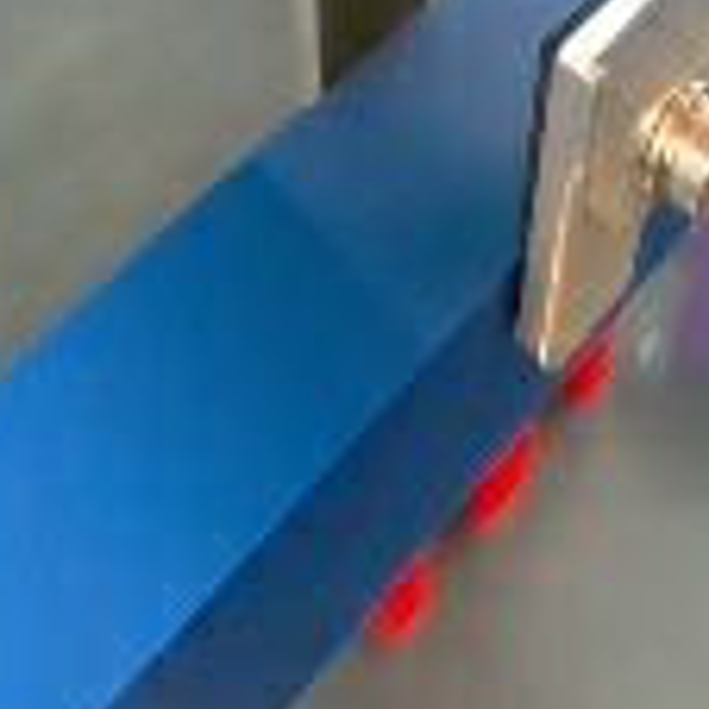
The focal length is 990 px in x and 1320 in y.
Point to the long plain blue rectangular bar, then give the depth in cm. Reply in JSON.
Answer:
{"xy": [272, 467], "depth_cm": 12.8}

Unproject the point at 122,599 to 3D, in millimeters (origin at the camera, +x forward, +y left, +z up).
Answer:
(119, 28, -22)

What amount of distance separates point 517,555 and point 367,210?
317 mm

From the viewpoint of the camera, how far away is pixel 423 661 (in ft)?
1.386

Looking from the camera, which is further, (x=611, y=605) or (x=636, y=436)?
(x=636, y=436)

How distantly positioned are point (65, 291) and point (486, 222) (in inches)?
13.39

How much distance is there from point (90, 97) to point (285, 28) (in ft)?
0.355

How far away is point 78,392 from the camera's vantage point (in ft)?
0.443

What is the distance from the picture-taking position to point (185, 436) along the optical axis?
0.430ft

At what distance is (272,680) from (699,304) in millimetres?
377

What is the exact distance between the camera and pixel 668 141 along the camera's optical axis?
0.404 ft

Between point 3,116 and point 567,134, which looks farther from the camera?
point 3,116

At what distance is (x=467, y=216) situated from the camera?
14.9 cm

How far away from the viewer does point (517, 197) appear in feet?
0.494

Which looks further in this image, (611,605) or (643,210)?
(611,605)

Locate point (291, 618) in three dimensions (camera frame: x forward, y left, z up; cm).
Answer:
(13.9, 0.9, -2.8)

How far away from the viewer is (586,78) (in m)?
0.117

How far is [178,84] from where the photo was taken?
1.579 ft
